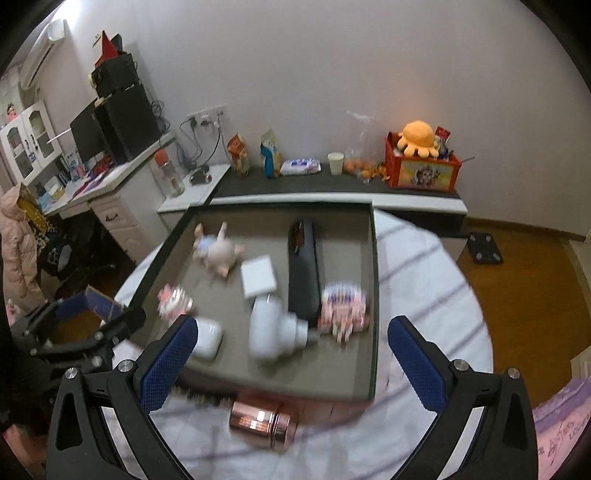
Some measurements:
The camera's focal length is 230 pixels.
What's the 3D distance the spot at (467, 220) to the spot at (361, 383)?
The spot at (467, 220) and the spot at (361, 383) are 1.486 m apart.
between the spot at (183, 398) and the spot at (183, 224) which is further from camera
As for the spot at (183, 398) and the spot at (183, 224), the farther away is the spot at (183, 224).
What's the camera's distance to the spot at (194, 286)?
Looking through the camera, the spot at (194, 286) is about 0.299 m away.
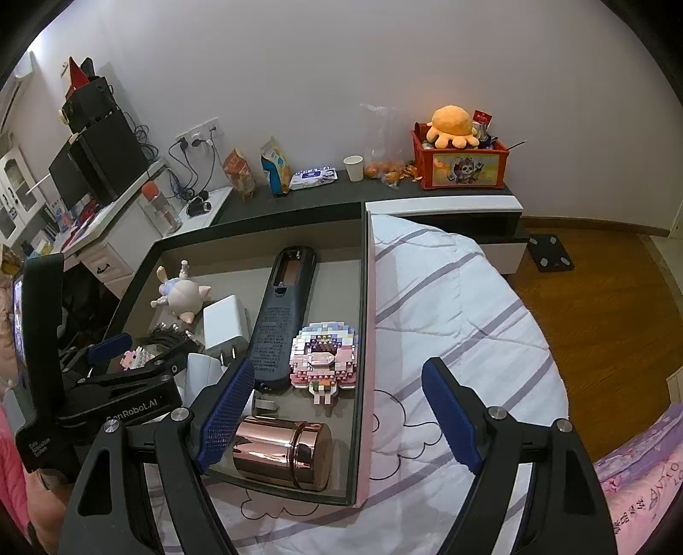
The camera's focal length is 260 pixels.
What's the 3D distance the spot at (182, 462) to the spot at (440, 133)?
The spot at (182, 462) and the spot at (440, 133) are 0.969 m apart.
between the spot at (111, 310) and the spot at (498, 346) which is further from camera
As for the spot at (111, 310) and the spot at (498, 346), the farther away is the spot at (111, 310).
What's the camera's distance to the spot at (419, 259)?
Looking through the camera, the spot at (419, 259) is about 0.244 m away.
